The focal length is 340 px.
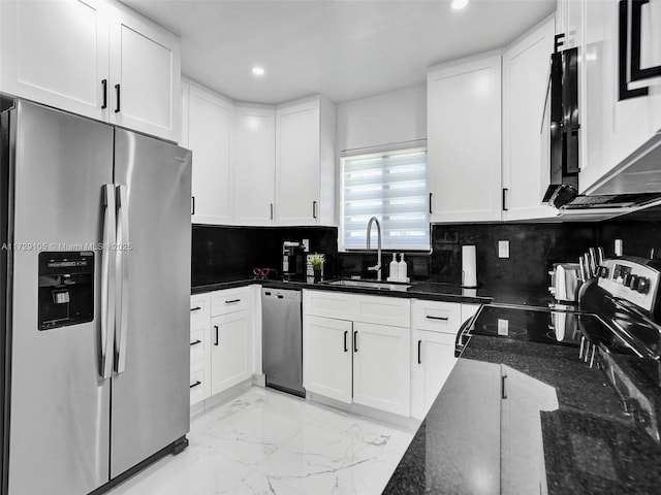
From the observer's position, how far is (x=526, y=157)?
2068mm

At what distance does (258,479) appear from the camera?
1809 millimetres

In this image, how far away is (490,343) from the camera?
1114mm

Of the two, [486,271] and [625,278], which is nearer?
[625,278]

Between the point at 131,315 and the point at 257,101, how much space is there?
7.18 feet

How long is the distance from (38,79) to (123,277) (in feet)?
3.10

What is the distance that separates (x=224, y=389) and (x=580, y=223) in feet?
9.11

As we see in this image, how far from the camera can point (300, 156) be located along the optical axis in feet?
10.0

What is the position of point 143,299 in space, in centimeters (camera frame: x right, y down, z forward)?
(-97, 27, 177)

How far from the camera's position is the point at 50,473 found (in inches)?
56.0

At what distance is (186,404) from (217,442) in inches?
13.1

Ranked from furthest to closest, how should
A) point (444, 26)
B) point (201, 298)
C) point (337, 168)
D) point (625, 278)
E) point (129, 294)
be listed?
point (337, 168), point (201, 298), point (444, 26), point (129, 294), point (625, 278)

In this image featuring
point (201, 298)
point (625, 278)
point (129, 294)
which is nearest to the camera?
point (625, 278)

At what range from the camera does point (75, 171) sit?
4.90 ft

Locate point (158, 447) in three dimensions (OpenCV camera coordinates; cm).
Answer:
(-94, 109, 188)

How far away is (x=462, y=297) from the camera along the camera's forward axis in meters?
2.08

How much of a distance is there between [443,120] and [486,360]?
1.97 m

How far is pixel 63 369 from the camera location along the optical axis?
1.46 meters

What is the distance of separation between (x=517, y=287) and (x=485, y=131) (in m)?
1.10

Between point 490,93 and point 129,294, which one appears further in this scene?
point 490,93

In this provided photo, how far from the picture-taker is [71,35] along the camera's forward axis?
163cm

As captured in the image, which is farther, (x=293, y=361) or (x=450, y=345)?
(x=293, y=361)

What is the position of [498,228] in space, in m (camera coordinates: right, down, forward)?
(1.23, -0.14, 2.52)
